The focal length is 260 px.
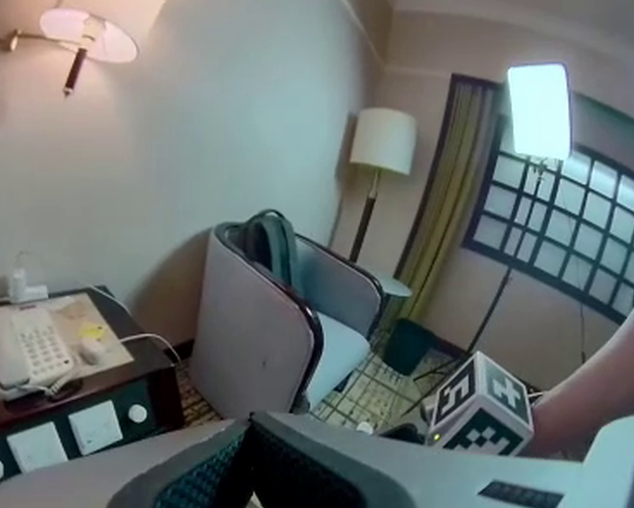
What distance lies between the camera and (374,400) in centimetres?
135.1

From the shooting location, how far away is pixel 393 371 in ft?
5.636

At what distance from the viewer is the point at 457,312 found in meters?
2.259

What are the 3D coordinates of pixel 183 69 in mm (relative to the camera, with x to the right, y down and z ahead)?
(-399, -626, 702)

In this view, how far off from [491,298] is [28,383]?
9.065 feet

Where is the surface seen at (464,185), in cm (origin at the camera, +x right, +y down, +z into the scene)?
(120.2, -56.2, 208.4)

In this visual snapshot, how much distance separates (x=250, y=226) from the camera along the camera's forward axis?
0.982 meters

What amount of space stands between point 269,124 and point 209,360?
1.076 m

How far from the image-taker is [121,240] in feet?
2.274

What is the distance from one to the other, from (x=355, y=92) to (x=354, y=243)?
3.661ft

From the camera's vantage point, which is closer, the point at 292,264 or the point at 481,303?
the point at 292,264

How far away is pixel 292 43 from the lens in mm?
1105

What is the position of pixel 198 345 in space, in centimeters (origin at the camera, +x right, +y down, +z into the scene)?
(-46.7, 37.1, 93.8)

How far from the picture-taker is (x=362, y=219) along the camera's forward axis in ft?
6.545

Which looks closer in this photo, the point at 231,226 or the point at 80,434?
the point at 80,434

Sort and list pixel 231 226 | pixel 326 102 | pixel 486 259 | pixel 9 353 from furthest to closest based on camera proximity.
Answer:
pixel 486 259
pixel 326 102
pixel 231 226
pixel 9 353

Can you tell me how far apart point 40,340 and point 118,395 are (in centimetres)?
19.4

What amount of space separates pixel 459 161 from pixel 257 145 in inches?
67.38

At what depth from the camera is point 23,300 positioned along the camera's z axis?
40.1cm

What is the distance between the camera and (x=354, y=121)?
1.945 meters

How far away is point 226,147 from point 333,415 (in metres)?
1.297

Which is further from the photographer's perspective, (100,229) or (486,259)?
(486,259)

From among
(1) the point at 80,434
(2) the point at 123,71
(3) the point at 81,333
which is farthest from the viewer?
(2) the point at 123,71
